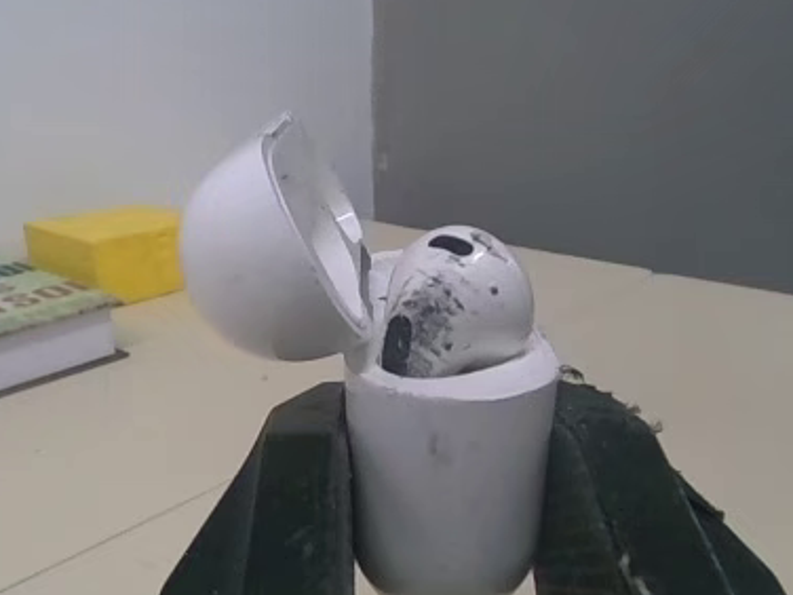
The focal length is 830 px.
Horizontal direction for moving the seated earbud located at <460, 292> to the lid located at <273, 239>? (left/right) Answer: Left.
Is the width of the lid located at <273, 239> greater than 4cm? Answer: No.
